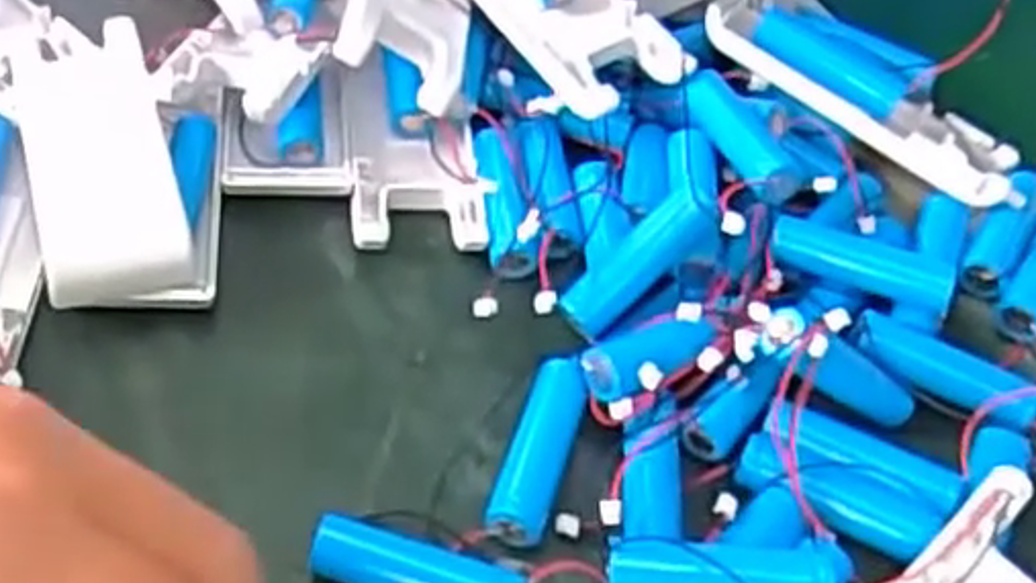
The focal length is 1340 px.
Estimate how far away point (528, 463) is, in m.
0.34
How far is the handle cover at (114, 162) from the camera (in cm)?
39.4
